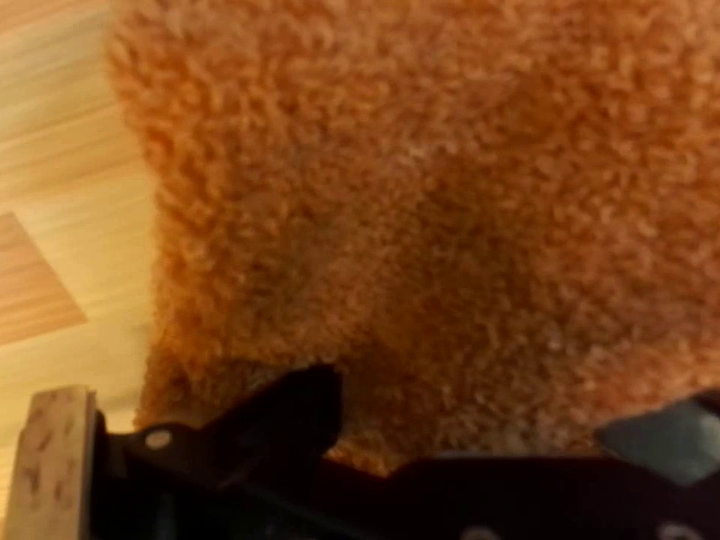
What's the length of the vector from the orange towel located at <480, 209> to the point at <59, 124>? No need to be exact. 8 centimetres
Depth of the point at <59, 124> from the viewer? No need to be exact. 11 centimetres
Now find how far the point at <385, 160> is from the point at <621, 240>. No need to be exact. 5 centimetres
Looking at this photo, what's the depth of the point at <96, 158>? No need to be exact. 11 centimetres
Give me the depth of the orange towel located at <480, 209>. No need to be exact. 11 centimetres
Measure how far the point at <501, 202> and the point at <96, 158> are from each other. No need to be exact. 8 centimetres
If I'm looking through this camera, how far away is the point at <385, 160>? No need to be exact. 11 centimetres
